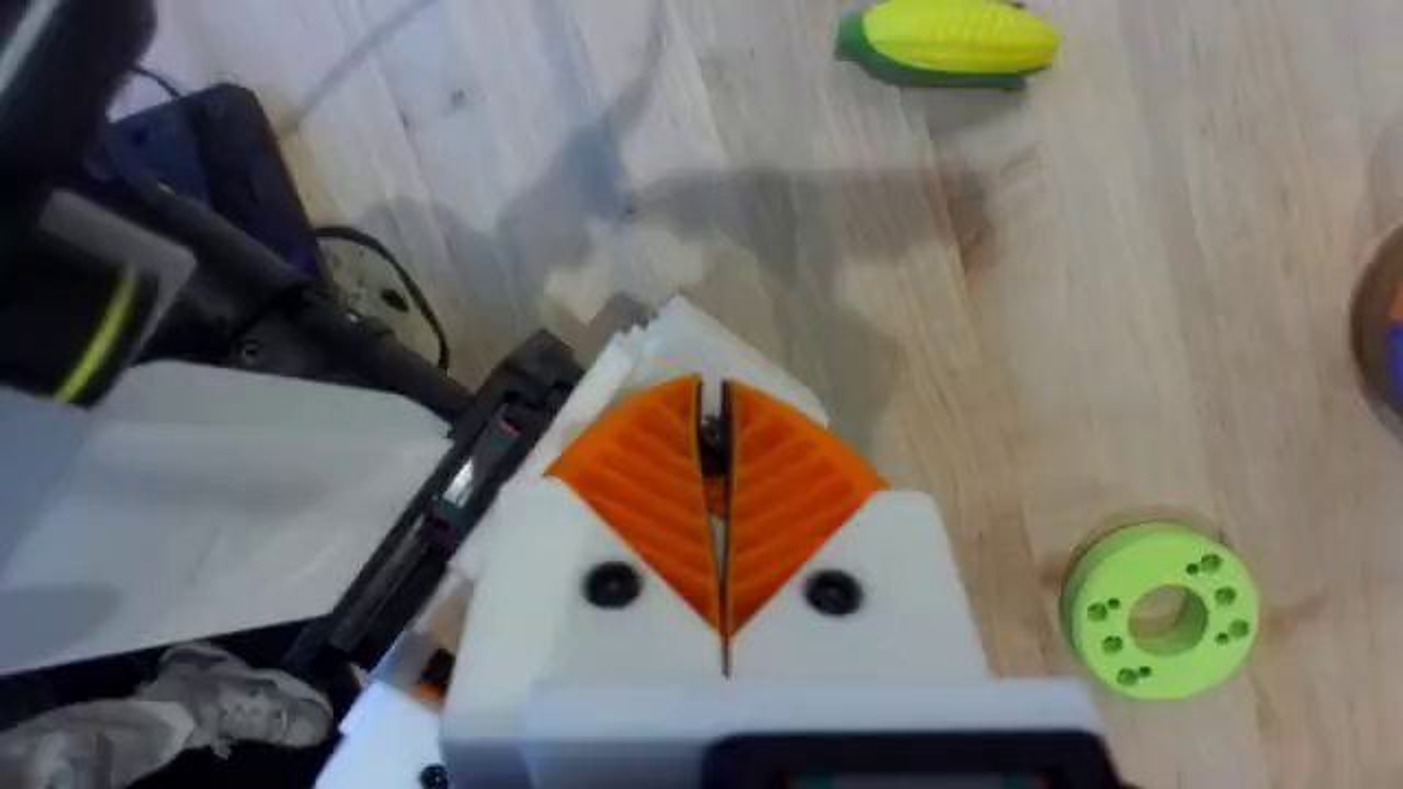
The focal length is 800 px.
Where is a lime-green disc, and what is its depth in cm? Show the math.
Position in the image: (1162, 665)
Opposite edges: (1062, 610), (1257, 610)
Size in pixels = 1257 - 1062 = 195 px
Real size ≈ 9.0 cm
Depth = focal length · real size / size in pixels = 800 · 9.0 / 195 = 36.9 cm
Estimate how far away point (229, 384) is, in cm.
14.6
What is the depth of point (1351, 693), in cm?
41.3
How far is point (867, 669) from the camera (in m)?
0.11
